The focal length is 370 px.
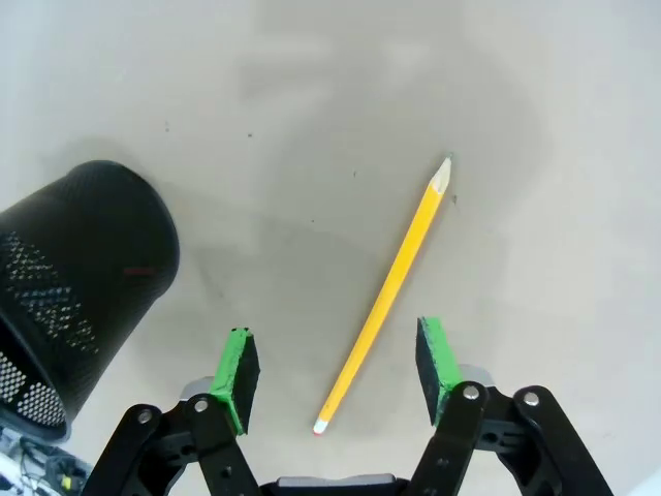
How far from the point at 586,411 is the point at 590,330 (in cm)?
8.8

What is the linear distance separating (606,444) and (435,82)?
333 mm

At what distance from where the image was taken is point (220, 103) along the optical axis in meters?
0.14

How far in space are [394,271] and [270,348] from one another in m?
0.08

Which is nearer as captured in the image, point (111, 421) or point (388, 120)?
point (388, 120)

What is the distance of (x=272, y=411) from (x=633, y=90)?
0.863 feet

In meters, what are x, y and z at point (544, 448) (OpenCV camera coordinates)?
(0.053, 0.048, 0.074)

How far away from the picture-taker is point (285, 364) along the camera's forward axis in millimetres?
197

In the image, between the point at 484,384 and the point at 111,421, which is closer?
the point at 484,384

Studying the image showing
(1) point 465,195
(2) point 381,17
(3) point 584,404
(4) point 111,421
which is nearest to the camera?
(2) point 381,17

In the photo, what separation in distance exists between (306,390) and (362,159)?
0.436 feet

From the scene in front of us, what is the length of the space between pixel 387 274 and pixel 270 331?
0.219 feet

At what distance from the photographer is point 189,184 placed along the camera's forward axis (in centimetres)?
15.2

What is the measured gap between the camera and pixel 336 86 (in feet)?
0.43

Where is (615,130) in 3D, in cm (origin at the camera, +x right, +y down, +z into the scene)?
(12.7, -5.6, 12.7)

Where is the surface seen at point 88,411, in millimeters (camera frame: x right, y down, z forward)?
(-199, 127, 242)

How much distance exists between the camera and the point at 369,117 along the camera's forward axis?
0.14 meters

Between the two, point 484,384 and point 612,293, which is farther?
point 612,293

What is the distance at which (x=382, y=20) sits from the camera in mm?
118

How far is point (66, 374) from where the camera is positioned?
0.09 m

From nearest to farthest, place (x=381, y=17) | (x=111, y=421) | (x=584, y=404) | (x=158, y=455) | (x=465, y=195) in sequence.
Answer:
1. (x=158, y=455)
2. (x=381, y=17)
3. (x=465, y=195)
4. (x=584, y=404)
5. (x=111, y=421)

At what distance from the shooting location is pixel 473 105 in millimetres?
131

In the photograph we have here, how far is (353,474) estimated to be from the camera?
0.820 ft
